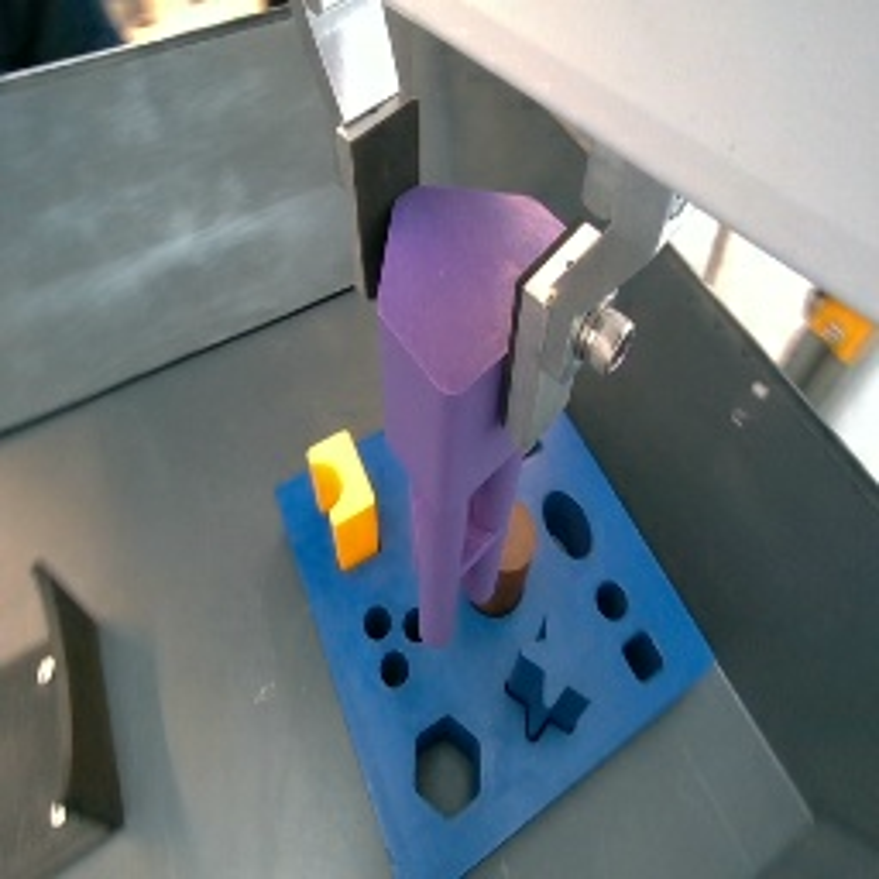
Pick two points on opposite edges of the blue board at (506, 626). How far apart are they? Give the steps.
True size ≈ 23.5 cm
Edge pixels: (334, 682), (664, 576)
Size in the image = √((664 − 334)² + (682 − 576)²) = 347 px
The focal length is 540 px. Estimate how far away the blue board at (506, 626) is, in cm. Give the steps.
Depth = focal length × true size ÷ size in the image = 540 × 23.5 ÷ 347 = 36.6 cm
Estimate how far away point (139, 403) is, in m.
0.495
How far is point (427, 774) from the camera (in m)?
0.362
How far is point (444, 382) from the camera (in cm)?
12.0
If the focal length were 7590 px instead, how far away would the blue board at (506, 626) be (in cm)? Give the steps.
Depth = focal length × true size ÷ size in the image = 7590 × 23.5 ÷ 347 = 514.0 cm
